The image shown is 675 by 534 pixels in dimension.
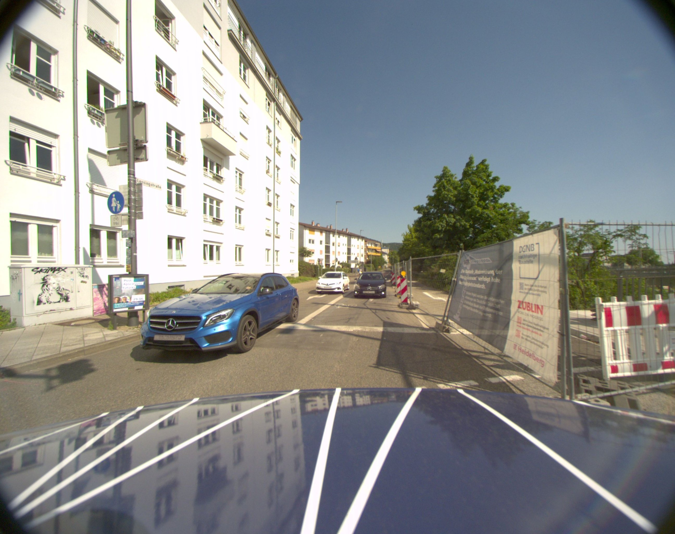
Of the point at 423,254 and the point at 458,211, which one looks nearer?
the point at 458,211

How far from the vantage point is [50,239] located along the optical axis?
8.01 meters

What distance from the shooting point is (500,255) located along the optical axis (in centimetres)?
382

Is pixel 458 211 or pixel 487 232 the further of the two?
pixel 458 211

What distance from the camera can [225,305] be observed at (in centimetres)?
465

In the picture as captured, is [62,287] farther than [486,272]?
Yes

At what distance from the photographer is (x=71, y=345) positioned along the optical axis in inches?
201

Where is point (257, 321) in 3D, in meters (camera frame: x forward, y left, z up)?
(4.93, 1.68, -1.07)

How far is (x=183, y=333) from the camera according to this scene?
3.74 m

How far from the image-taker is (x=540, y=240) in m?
14.8

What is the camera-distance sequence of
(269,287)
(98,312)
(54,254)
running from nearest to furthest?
1. (269,287)
2. (98,312)
3. (54,254)

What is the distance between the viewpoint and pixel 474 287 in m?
4.83

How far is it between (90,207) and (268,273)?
13.7m

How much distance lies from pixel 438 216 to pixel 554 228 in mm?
8225

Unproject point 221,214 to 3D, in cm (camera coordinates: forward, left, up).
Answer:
(1590, 788, 372)

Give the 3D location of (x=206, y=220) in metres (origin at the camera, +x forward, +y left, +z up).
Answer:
(14.63, 8.18, 3.00)

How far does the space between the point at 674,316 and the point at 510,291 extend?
1.77 meters

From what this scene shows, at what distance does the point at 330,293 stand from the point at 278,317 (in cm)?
1037

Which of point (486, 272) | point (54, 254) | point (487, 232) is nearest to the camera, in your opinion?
point (486, 272)

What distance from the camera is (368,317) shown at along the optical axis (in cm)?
858

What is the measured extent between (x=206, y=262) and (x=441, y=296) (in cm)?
1596

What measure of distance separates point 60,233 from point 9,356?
18.5 ft

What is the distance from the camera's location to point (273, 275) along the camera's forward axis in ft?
75.5
